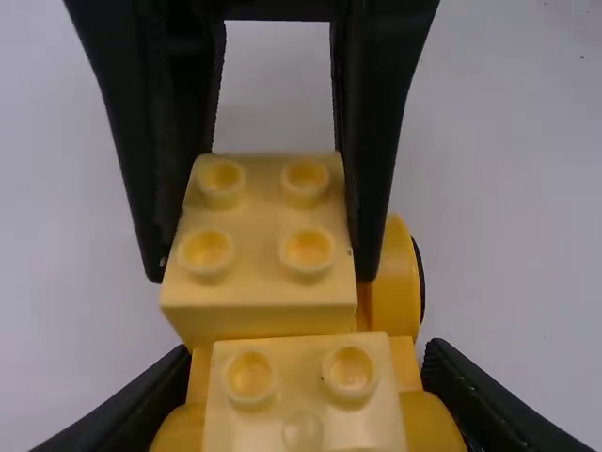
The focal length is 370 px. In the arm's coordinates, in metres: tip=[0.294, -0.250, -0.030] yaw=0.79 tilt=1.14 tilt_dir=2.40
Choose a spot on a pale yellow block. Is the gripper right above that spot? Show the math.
Pale yellow block: at (259, 293)
Where the gripper would land: (310, 362)
Gap right in the picture ≈ -0.006 m
Gap up in the picture ≈ -0.001 m
Picture right, in the arm's axes = (cos(yaw), sin(yaw)) = (cos(0.79), sin(0.79)) = (0.704, 0.710)
Picture up, in the arm's axes = (-sin(yaw), cos(yaw)) = (-0.710, 0.704)
Move = gap right × picture right + gap up × picture up = -0.006 × (0.704, 0.710) + (-0.001) × (-0.710, 0.704) = (-0.004, -0.005) m
New position = tip + move = (0.294, -0.250) + (-0.004, -0.005) = (0.290, -0.255) m
Length of the move = √((-0.004)² + (-0.005)²) = 0.006 m
Lined up (within 0.02 m)? 0.006 < 0.02, so yes
